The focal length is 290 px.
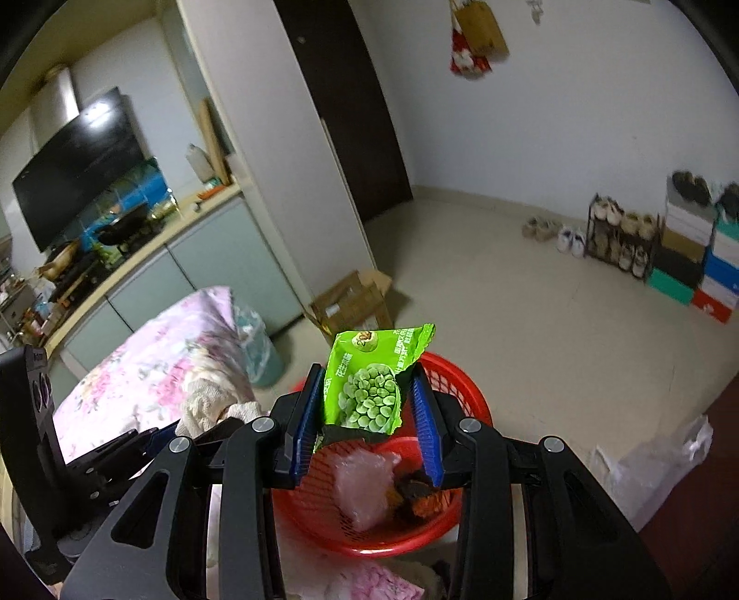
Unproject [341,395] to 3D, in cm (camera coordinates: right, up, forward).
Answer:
(-1.0, -3.5, 10.4)

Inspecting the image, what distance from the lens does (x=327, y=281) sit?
3.760 feet

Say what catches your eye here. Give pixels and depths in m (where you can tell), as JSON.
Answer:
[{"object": "red basket", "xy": [462, 393]}, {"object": "clear plastic bag", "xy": [661, 462]}, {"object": "pink plastic bag", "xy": [365, 485], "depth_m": 0.248}, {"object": "green snack wrapper", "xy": [370, 383], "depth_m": 0.109}]

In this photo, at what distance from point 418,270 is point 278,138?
3.240ft

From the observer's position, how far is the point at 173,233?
0.93m

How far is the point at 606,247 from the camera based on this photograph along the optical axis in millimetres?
1033

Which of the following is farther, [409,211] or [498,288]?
[409,211]

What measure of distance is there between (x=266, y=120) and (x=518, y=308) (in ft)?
3.97

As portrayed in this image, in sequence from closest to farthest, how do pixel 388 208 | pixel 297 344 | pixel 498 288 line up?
1. pixel 498 288
2. pixel 297 344
3. pixel 388 208

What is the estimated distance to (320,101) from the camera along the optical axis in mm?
1578

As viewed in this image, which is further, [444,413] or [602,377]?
[602,377]

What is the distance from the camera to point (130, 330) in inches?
36.40

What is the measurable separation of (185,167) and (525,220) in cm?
209.5

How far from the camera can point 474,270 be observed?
4.512 feet

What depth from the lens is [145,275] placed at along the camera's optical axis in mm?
901

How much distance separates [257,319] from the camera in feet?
3.67

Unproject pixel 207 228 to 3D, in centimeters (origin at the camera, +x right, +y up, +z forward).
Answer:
(-65.5, 30.8, 100.7)

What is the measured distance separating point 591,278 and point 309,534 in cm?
147.3
